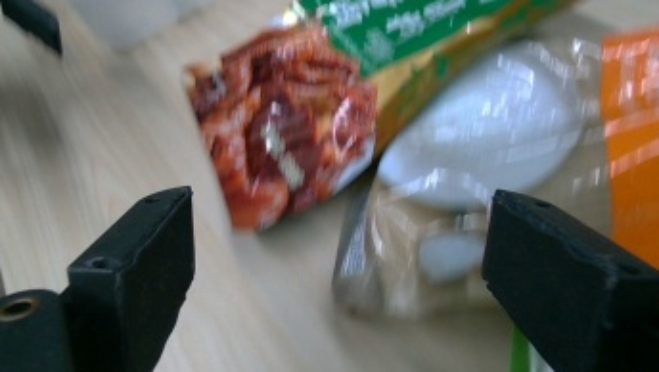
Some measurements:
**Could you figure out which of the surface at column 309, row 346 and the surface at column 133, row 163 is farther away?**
the surface at column 133, row 163

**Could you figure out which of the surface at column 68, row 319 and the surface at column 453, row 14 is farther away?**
the surface at column 453, row 14

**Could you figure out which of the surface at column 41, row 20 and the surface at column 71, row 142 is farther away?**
the surface at column 71, row 142

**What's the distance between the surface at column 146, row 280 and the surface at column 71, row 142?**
around 0.243 m

